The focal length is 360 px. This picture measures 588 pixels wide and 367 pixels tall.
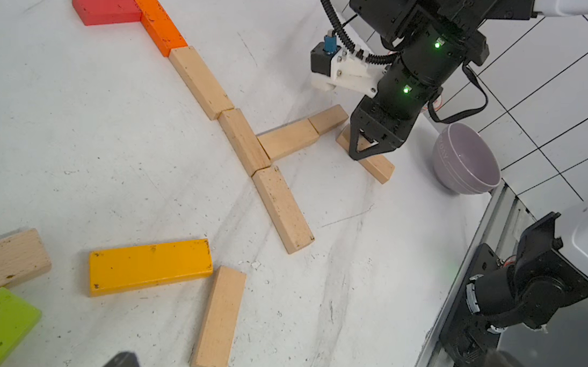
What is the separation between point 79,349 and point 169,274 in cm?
7.2

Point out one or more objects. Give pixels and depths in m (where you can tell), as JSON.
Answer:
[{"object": "lilac bowl", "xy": [464, 160]}, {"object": "yellow block", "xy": [149, 266], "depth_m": 0.290}]

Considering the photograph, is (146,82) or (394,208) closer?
(146,82)

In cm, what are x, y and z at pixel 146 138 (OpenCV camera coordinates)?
(-14.1, -4.2, 35.4)

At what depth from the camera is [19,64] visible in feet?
1.056

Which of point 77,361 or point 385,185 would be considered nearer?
point 77,361

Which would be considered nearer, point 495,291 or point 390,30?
point 390,30

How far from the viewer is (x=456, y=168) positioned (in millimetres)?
530

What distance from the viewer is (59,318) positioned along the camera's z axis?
26.1cm

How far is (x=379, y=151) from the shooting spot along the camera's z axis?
451mm

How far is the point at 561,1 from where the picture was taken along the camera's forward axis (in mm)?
273

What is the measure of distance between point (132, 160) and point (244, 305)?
160 millimetres

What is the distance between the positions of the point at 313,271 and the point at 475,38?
0.874 feet

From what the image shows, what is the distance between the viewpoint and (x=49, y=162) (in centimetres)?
30.0

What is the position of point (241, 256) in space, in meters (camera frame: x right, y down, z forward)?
(-0.048, 0.064, 0.350)

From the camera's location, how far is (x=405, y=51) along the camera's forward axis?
1.183 feet

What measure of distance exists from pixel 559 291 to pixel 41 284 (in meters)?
0.467

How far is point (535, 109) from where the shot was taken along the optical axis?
24.10 inches
